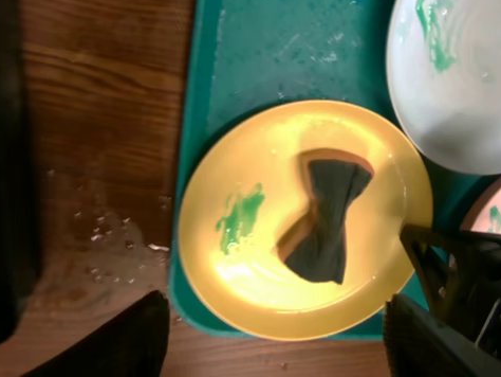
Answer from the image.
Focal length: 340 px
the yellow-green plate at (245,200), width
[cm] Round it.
Width-wise, the yellow-green plate at (245,200) comes in at 19cm.
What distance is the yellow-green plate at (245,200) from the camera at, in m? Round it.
Seen from the camera, the yellow-green plate at (245,200) lies at a depth of 0.25m.
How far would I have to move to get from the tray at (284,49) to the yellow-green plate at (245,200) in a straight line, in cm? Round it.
Measured in 3D, the distance from the tray at (284,49) to the yellow-green plate at (245,200) is 11cm.
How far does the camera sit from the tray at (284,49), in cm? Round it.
The range from the camera to the tray at (284,49) is 23cm.
